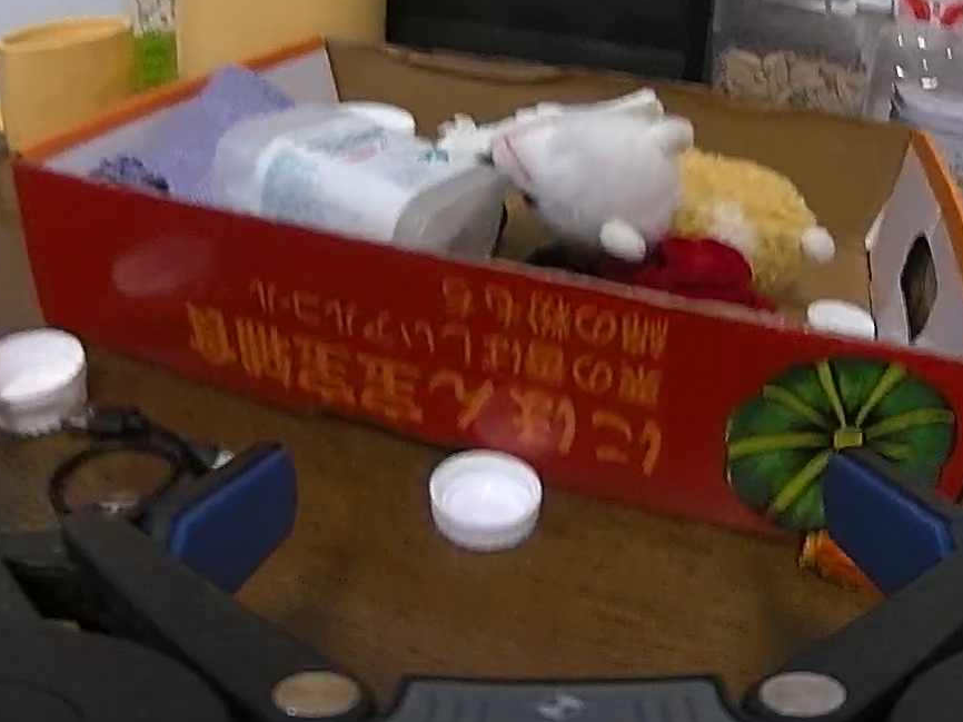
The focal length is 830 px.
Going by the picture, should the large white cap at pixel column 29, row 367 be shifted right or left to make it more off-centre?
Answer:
left
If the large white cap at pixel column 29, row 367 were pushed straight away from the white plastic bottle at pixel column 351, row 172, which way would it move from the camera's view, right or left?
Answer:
left
